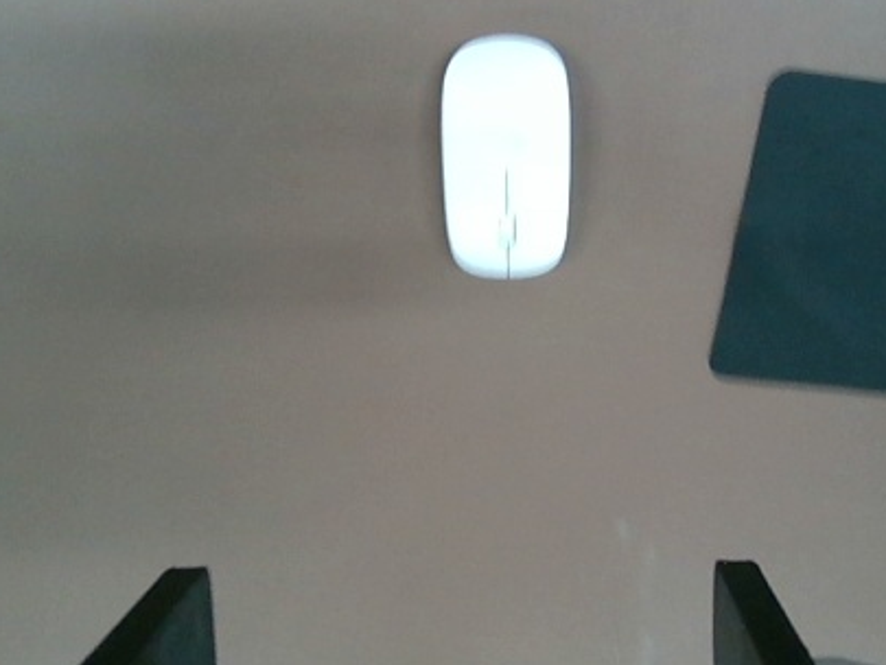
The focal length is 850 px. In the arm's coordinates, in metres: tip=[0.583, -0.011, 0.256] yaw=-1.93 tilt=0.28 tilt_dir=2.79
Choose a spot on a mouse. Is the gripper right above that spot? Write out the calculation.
Mouse: at (508, 154)
Spot straight below the gripper: (495, 197)
Offset right in the image: about 0.007 m
Offset up in the image: about 0.021 m
Image right, in the arm's axes = (cos(yaw), sin(yaw)) = (cos(-1.93), sin(-1.93)) = (-0.352, -0.936)
Image up, in the arm's axes = (-sin(yaw), cos(yaw)) = (0.936, -0.352)
Move = offset right * image right + offset up * image up = 0.007 * (-0.352, -0.936) + 0.021 * (0.936, -0.352) = (0.017, -0.014) m
Target = tip + move = (0.583, -0.011) + (0.017, -0.014) = (0.600, -0.025) m
Length of the move = sqrt(0.017^2 + (-0.014)^2) = 0.022 m
Lined up (within 0.02 m)? 0.022 >= 0.02, so no
